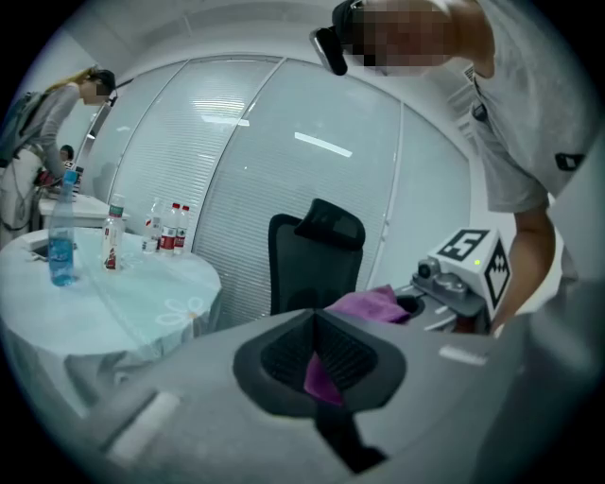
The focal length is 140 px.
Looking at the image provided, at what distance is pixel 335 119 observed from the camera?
0.81 m

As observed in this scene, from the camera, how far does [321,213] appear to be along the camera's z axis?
60.0 centimetres

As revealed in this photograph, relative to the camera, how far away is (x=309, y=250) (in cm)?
61.9

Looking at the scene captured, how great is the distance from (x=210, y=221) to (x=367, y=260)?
1003 mm

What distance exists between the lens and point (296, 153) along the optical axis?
0.79m

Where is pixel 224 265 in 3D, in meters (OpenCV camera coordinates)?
(-0.488, 0.153, 0.775)

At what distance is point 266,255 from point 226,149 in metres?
0.71

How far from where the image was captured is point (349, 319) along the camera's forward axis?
89 mm

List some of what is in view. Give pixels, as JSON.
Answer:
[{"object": "pale blue cover", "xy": [141, 302]}]

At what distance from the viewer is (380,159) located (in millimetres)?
861

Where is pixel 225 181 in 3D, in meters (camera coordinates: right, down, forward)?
(-0.483, -0.345, 0.752)

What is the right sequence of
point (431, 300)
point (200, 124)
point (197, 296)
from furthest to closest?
point (200, 124)
point (197, 296)
point (431, 300)

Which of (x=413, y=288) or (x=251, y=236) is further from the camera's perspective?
(x=251, y=236)

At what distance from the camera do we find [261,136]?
76.2cm

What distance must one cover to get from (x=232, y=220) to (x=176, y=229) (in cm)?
31.2

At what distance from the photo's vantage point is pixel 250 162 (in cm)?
76.5

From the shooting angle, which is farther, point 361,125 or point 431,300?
point 361,125

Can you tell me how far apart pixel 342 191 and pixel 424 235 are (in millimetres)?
770
